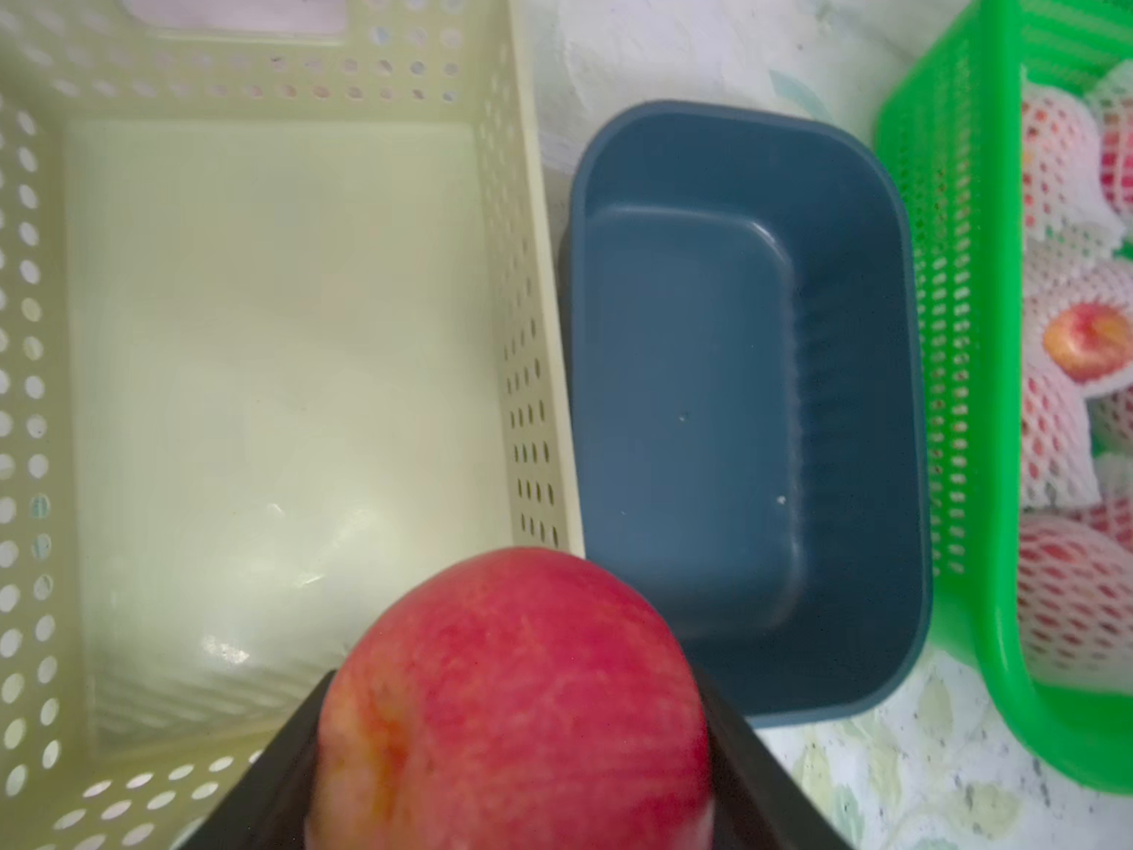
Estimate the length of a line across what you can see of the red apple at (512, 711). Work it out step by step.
Physical span: about 5.7 cm
Edges: (322, 711), (702, 711)
Span in pixels = 702 - 322 = 380 px
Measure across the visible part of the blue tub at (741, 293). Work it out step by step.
Physical span: about 24.4 cm
Edges: (724, 108), (771, 724)
Span in pixels = sqrt((771 - 724)^2 + (724 - 108)^2) = 618 px
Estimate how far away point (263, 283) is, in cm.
23.7
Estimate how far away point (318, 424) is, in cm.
23.7
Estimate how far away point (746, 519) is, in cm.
27.1
